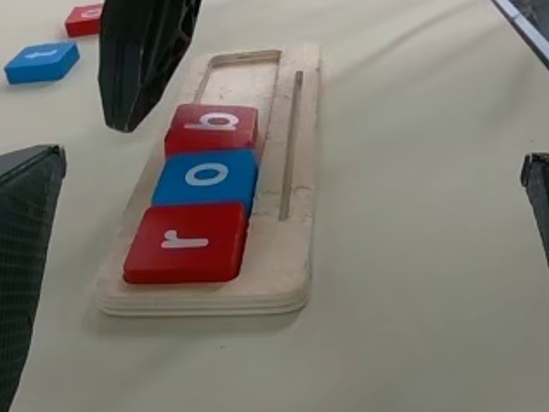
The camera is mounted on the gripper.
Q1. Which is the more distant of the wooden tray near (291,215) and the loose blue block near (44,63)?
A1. loose blue block

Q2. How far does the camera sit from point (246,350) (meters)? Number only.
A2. 0.182

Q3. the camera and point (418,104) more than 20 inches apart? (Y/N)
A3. N.

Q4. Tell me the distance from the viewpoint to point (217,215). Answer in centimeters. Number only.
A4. 21.2

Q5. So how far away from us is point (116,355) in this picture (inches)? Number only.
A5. 7.3

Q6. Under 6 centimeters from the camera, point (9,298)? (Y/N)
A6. N.

